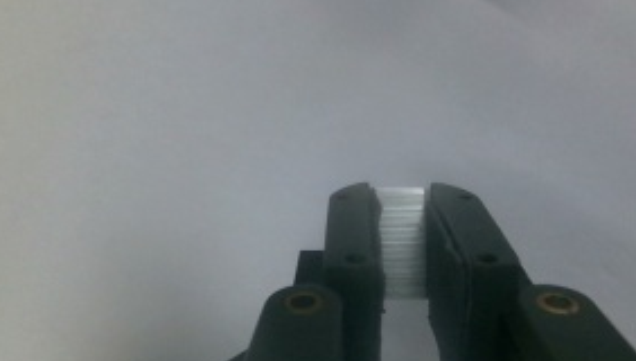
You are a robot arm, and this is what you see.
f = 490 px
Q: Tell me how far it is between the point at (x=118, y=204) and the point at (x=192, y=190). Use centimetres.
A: 2.4 centimetres
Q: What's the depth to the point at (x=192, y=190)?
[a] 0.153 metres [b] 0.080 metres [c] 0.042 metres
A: [a]
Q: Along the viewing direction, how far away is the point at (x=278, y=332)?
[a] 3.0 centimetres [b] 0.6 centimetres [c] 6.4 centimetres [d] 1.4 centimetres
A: [c]
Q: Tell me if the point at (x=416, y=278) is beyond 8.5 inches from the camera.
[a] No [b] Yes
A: [a]
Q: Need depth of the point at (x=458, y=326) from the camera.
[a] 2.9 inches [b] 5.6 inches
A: [a]
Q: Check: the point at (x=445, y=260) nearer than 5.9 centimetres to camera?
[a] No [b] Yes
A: [a]
